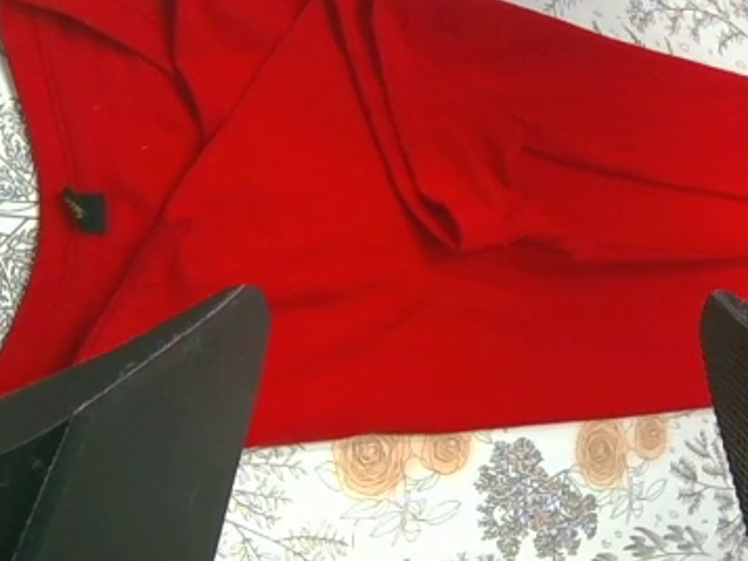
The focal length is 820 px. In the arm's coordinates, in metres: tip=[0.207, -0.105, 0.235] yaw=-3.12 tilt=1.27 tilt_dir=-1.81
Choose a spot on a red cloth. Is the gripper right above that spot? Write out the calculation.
Red cloth: pixel (485, 202)
Where the gripper would land: (121, 384)
Error right in the picture ≈ 0.156 m
Error up in the picture ≈ 0.099 m
Picture right, in the arm's axes = (cos(yaw), sin(yaw)) = (cos(-3.12), sin(-3.12)) = (-1.000, -0.022)
Picture up, in the arm's axes = (-sin(yaw), cos(yaw)) = (0.022, -1.000)
Move = error right × picture right + error up × picture up = 0.156 × (-1.000, -0.022) + 0.099 × (0.022, -1.000) = (-0.154, -0.102) m
New position = tip + move = (0.207, -0.105) + (-0.154, -0.102) = (0.053, -0.207) m
Distance to move = √((-0.154)² + (-0.102)²) = 0.185 m
Lined up (within 0.02 m)? 0.185 ≥ 0.02, so no
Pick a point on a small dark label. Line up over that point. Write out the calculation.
Small dark label: pixel (84, 206)
Where the gripper would land: (121, 384)
Error right in the picture ≈ -0.025 m
Error up in the picture ≈ 0.065 m
Picture right, in the arm's axes = (cos(yaw), sin(yaw)) = (cos(-3.12), sin(-3.12)) = (-1.000, -0.022)
Picture up, in the arm's axes = (-sin(yaw), cos(yaw)) = (0.022, -1.000)
Move = error right × picture right + error up × picture up = -0.025 × (-1.000, -0.022) + 0.065 × (0.022, -1.000) = (0.026, -0.064) m
New position = tip + move = (0.207, -0.105) + (0.026, -0.064) = (0.233, -0.169) m
Distance to move = √(0.026² + (-0.064)²) = 0.069 m
Lined up before moving (within 0.02 m)? 0.069 ≥ 0.02, so no
